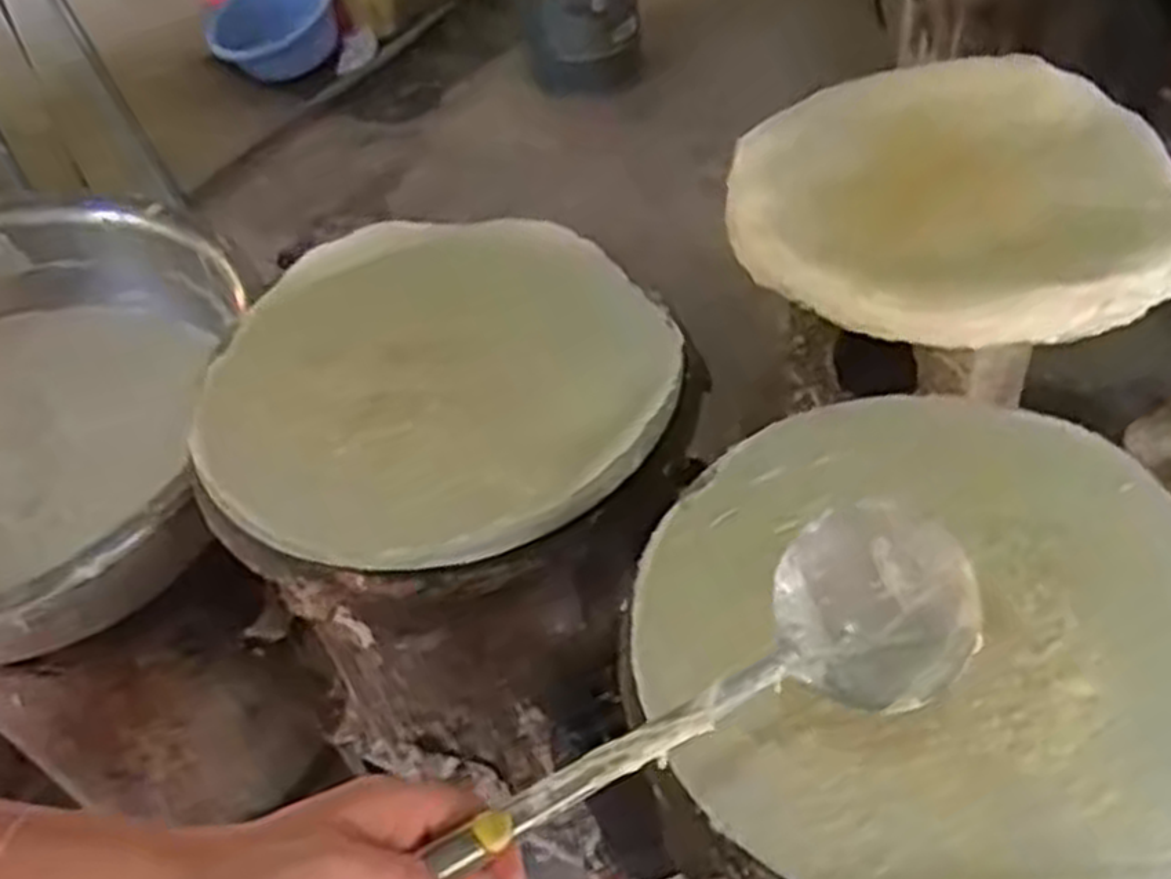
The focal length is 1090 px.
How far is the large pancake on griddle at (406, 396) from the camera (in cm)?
89.7
